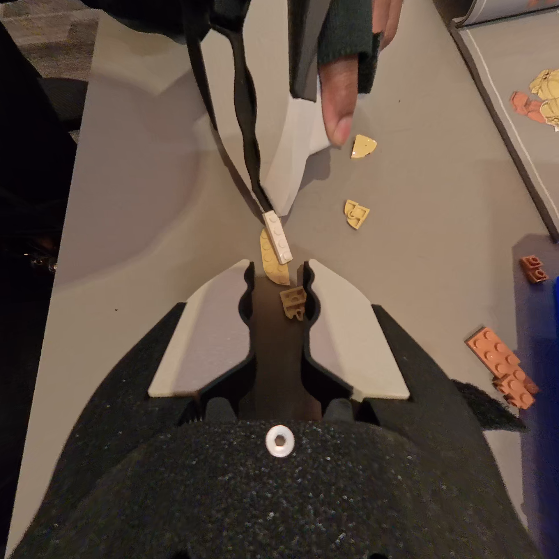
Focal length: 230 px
Measure the straight-line distance from the spot at pixel [241, 8] to the small brown brick at [534, 268].
A) 45.8 cm
B) 21.6 cm
C) 205.9 cm
D) 97.1 cm
=> B
Measure the straight-line distance from the orange-brown plate assembly at [500, 367] to the tan curved plate at [270, 263].
A) 14.5 cm
B) 7.8 cm
C) 4.2 cm
=> A
Measure the straight-line distance from the grey table at [136, 181] to the narrow plate at [277, 238].
A) 6.9 cm
B) 12.4 cm
=> B
Measure the straight-line distance from the spot at pixel [68, 277] to the spot at pixel [40, 390].
A) 0.8 cm
B) 3.4 cm
C) 7.2 cm
D) 1.6 cm
=> C
Measure the straight-line distance from the spot at pixel [558, 176] to the spot at pixel [0, 405].
A) 38.4 cm
B) 17.7 cm
C) 83.2 cm
=> A
Measure the straight-line distance from the spot at pixel [507, 412] to the spot at pixel [153, 350].
A) 18.3 cm
B) 8.5 cm
=> A
From the camera, how far is the tan curved plate at [270, 263]?
A) 24.5 cm
B) 15.5 cm
=> B
Of the grey table at [136, 181] and the orange-brown plate assembly at [500, 367], which sits deeper in the scene?
A) the grey table
B) the orange-brown plate assembly
=> A
